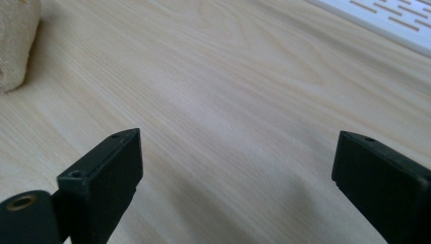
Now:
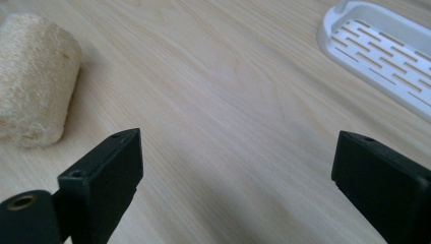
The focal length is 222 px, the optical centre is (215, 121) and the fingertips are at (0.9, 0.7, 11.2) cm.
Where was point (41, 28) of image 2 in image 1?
out of view
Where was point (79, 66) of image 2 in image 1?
[39, 17]
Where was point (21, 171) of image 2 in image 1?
out of view
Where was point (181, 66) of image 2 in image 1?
[146, 12]
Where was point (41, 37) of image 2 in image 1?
out of view
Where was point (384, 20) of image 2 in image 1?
out of view
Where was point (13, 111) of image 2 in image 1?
out of view
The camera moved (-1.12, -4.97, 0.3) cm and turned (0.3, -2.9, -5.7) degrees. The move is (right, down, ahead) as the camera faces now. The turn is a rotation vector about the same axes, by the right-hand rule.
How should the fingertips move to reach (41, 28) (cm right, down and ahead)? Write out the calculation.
Match in image 1: out of view, so can't triangulate
Estimated depth: about 14.5 cm
Right of the camera = (x - centre x) * depth / focal length = (41 - 215) * 14.5 / 222 = -11.4 cm
Down from the camera = (y - centre y) * depth / focal length = (28 - 121) * 14.5 / 222 = -6.1 cm
Offset = (right, down, depth) - fingertips = (-11.4, -6.1, 14.5) - (0.9, 0.7, 11.2) = (-12.3, -6.8, 3.3) cm
Would closing now pinch that exact spot? no
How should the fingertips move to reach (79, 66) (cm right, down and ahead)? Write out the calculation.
Match in image 1: (39, 17)
Lens distortion: small
Corrected for the turn = (39, 17) rotated by (-0.3, 2.9, 5.7) degrees = (68, 6)
Disparity in y = 6 - 66 = -60 px
Pixels from centre = 6 - 121 = -115 px
Depth = (focal length * move down - pixels from centre * move ahead) / disparity = (222 * (-4.97) - (-115) * 0.3) / (-60) = (-1103.34 - (-34.5)) / (-60) = -1068.84 / (-60) = 17.8 cm
Right of the camera = (x - centre x) * depth / focal length = (79 - 215) * 17.8 / 222 = -10.9 cm
Down from the camera = (y - centre y) * depth / focal length = (66 - 121) * 17.8 / 222 = -4.4 cm
Offset = (right, down, depth) - fingertips = (-10.9, -4.4, 17.8) - (0.9, 0.7, 11.2) = (-11.8, -5.1, 6.6) cm
Would closing now pinch that exact spot? no
